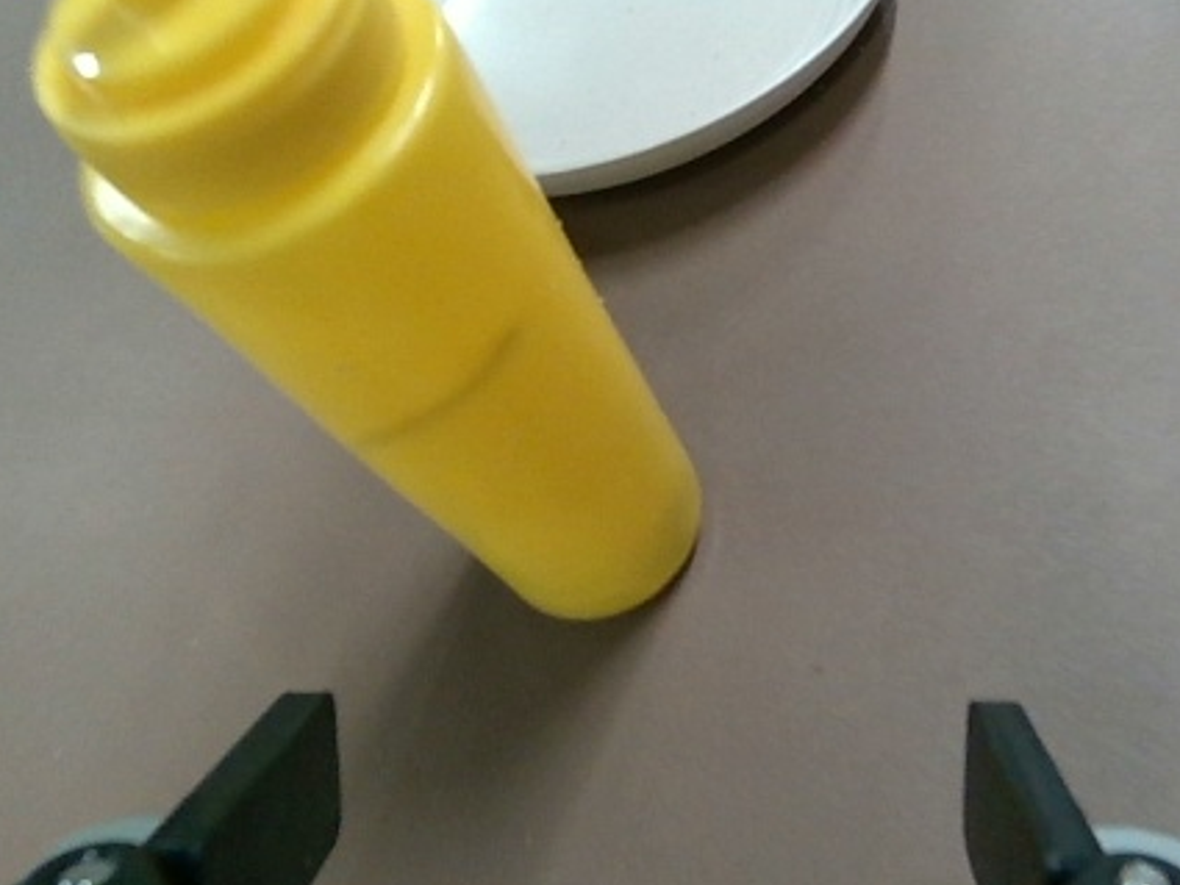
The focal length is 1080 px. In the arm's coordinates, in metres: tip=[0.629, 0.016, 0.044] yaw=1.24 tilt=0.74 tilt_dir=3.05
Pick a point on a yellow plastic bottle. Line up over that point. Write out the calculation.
Yellow plastic bottle: at (276, 117)
Spot straight below the gripper: (723, 782)
Offset right in the picture ≈ -0.014 m
Offset up in the picture ≈ 0.035 m
Picture right, in the arm's axes = (cos(yaw), sin(yaw)) = (cos(1.24), sin(1.24)) = (0.325, 0.946)
Picture up, in the arm's axes = (-sin(yaw), cos(yaw)) = (-0.946, 0.325)
Move = offset right * picture right + offset up * picture up = -0.014 * (0.325, 0.946) + 0.035 * (-0.946, 0.325) = (-0.038, -0.002) m
Target = tip + move = (0.629, 0.016) + (-0.038, -0.002) = (0.591, 0.014) m
Length of the move = sqrt((-0.038)^2 + (-0.002)^2) = 0.038 m
Lined up before moving (within 0.02 m)? 0.038 >= 0.02, so no
